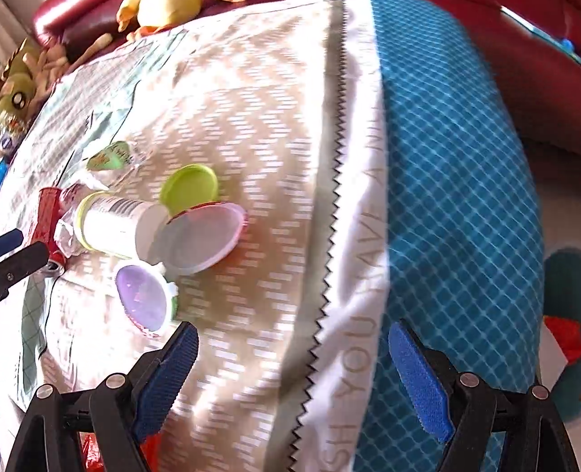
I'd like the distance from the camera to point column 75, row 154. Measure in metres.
0.308 metres
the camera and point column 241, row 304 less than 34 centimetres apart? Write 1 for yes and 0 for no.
1
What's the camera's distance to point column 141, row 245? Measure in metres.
0.182 metres
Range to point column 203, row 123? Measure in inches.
10.8 inches
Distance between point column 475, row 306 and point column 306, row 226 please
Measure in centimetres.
13.8 centimetres
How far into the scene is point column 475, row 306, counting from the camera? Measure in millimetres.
157 millimetres
